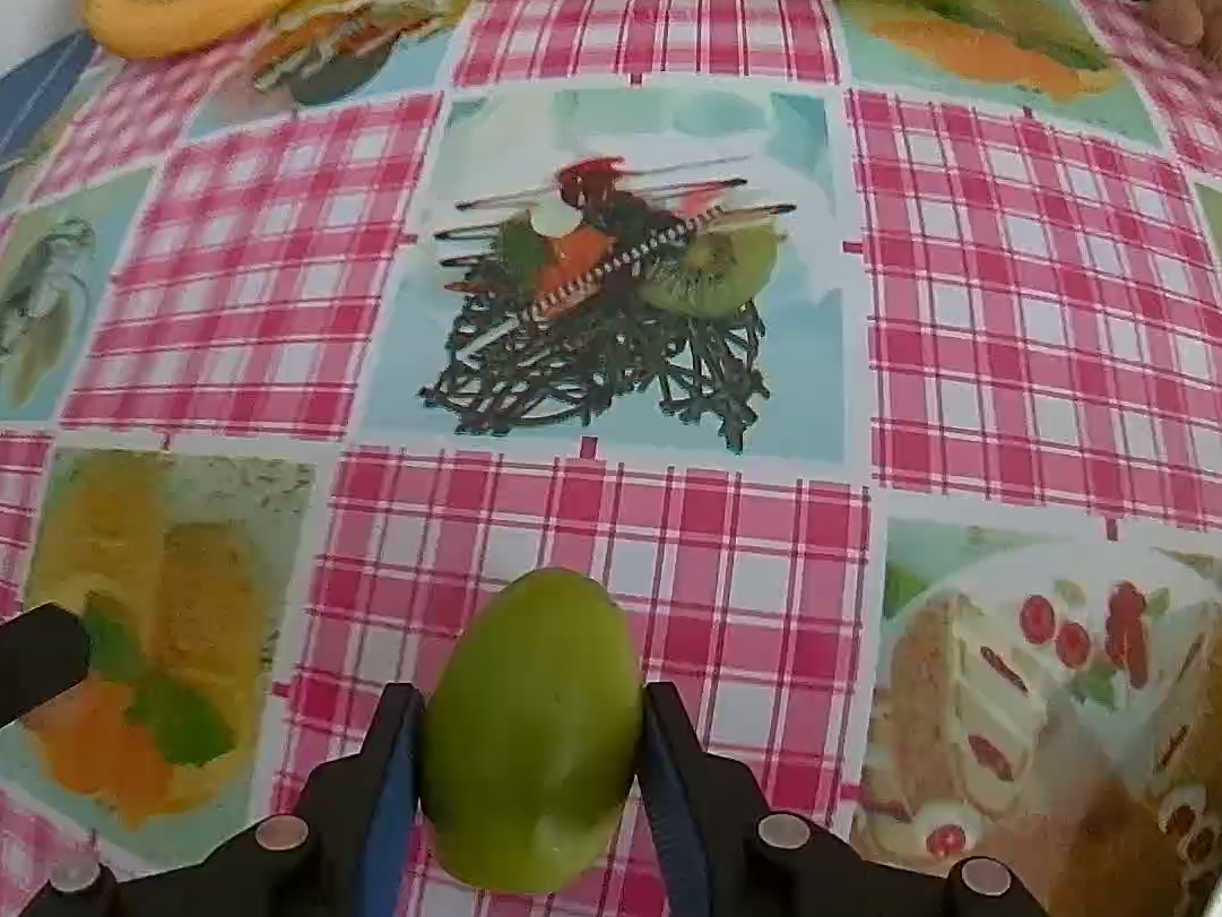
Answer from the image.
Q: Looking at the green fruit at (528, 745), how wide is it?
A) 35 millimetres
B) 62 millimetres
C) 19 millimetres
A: A) 35 millimetres
